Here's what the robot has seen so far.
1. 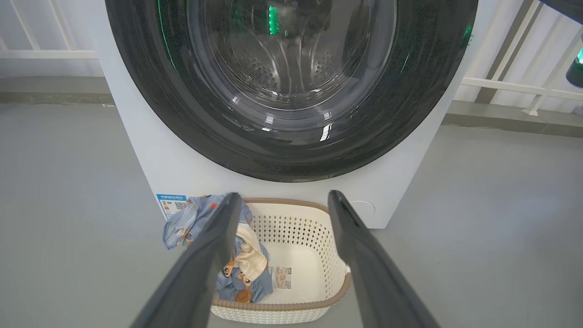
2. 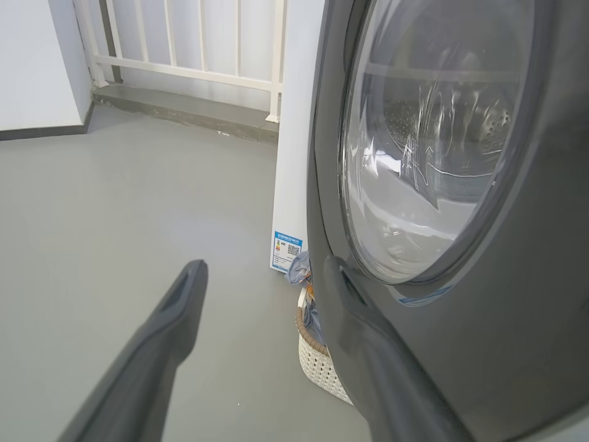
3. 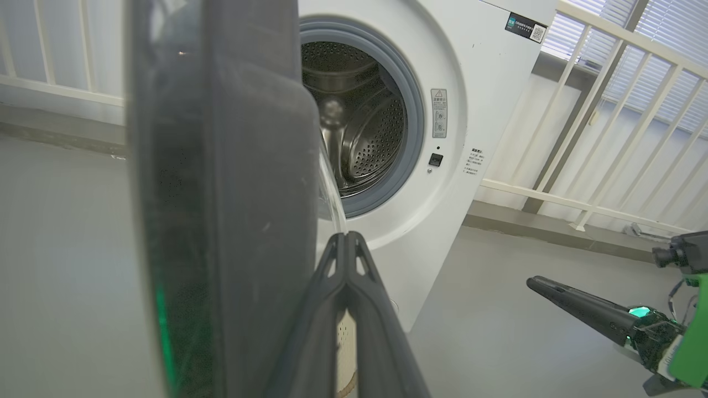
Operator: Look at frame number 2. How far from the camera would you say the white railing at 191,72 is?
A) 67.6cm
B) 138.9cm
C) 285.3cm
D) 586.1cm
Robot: B)
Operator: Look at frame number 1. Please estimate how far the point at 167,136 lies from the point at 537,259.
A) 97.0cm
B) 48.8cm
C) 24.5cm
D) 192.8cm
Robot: A)
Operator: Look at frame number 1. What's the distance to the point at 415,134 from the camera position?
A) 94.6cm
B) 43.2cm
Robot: B)
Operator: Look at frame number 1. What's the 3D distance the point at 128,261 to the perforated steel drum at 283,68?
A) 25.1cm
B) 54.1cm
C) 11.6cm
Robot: B)
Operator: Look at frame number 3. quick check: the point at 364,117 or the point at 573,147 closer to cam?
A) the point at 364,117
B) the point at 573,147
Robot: A)
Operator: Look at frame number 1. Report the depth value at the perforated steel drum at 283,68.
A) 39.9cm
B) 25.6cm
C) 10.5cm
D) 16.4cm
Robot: A)
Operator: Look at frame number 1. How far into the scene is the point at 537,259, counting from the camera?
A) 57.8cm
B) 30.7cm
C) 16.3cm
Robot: A)
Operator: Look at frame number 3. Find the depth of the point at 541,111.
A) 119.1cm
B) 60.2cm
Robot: A)
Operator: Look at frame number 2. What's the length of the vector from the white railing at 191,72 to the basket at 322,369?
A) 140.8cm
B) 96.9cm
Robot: A)
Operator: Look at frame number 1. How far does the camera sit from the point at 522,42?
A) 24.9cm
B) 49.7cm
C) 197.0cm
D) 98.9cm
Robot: D)
